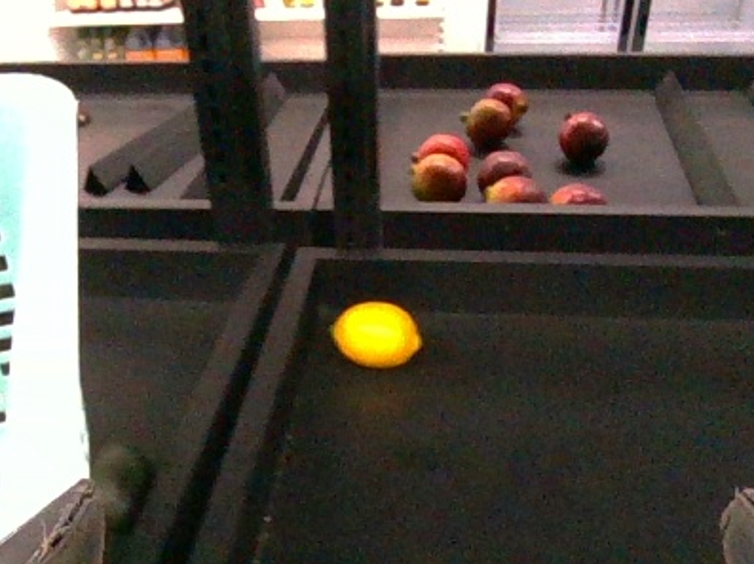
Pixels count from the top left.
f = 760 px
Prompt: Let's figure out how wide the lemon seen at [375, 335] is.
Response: 0.090 meters

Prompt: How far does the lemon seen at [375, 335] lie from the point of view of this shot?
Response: 0.774 meters

